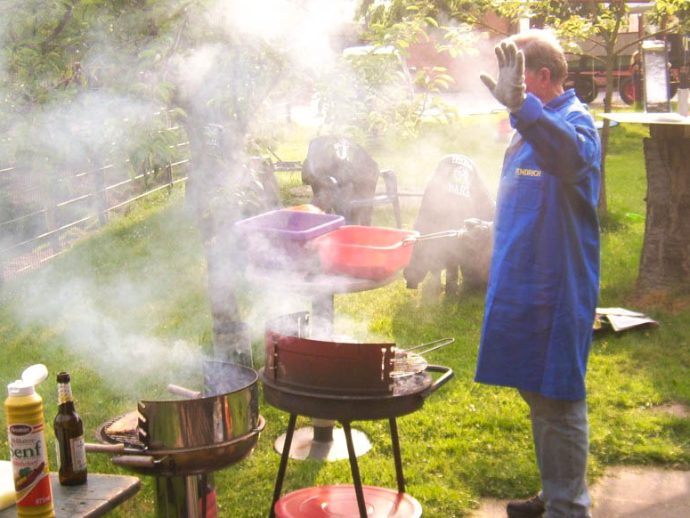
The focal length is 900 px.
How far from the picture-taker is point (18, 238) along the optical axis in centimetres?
900

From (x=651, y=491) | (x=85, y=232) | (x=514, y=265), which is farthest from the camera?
(x=85, y=232)

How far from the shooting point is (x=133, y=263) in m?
9.38

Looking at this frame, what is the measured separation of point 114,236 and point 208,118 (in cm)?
612

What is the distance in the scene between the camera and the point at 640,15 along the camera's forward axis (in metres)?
12.1

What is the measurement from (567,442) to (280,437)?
6.42ft

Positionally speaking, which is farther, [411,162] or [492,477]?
[411,162]

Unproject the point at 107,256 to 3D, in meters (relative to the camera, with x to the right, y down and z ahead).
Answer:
(-2.53, -0.02, 9.64)

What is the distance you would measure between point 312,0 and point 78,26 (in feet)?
3.95

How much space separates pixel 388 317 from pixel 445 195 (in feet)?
4.02

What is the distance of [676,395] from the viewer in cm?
566

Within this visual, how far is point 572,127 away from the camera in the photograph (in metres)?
3.67

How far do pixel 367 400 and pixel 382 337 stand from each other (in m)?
3.42

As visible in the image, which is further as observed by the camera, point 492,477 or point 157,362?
point 157,362

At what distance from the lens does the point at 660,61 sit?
15575 millimetres

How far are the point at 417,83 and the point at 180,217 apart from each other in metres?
7.27

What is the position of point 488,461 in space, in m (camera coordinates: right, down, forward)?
(0.78, 1.10, 4.85)

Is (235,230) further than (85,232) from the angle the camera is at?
No

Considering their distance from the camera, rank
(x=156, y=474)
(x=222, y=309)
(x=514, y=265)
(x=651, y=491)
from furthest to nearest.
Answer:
(x=222, y=309) → (x=651, y=491) → (x=514, y=265) → (x=156, y=474)

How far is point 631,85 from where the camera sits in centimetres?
1982

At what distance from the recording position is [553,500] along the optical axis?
157 inches

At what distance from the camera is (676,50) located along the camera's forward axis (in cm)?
2222

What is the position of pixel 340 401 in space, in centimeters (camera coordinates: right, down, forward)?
(-2, 54, 340)
